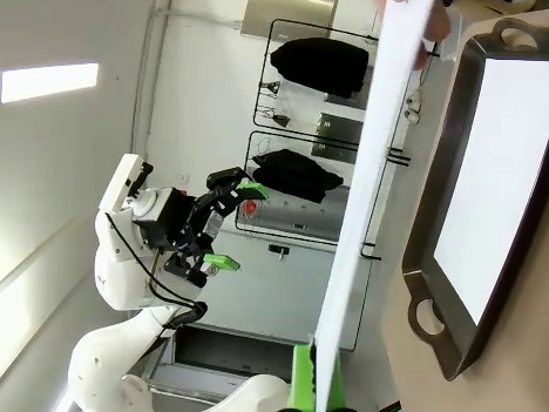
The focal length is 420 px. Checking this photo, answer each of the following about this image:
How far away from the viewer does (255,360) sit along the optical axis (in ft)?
16.78

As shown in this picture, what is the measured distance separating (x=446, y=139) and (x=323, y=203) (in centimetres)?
400.5

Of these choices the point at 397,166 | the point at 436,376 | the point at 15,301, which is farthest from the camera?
the point at 397,166

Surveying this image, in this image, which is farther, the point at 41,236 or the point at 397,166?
the point at 397,166

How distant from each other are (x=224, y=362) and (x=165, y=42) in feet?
12.61

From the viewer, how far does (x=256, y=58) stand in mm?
3975

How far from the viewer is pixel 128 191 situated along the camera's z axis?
1.672ft

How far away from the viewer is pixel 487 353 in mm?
393

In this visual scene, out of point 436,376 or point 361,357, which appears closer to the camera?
point 436,376

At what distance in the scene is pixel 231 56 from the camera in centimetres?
399.6

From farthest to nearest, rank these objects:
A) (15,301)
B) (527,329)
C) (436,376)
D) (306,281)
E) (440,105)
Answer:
(306,281) > (440,105) > (15,301) > (436,376) > (527,329)

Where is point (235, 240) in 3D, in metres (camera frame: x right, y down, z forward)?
(-0.443, 0.377, 4.736)

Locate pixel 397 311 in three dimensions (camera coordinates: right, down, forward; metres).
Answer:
(0.221, 0.190, 0.729)

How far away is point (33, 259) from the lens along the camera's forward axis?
2.52 metres

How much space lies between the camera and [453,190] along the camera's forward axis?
1.860 feet

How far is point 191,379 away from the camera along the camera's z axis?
4821 millimetres

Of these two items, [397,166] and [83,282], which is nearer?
[83,282]

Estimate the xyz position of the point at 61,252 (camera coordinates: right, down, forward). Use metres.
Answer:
(-1.599, 0.318, 2.890)

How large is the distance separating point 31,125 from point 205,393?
136.46 inches

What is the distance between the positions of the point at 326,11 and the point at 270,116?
1175 millimetres

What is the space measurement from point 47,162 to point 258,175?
83.81 inches

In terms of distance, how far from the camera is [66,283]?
3.01 metres

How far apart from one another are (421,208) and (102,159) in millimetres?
3333
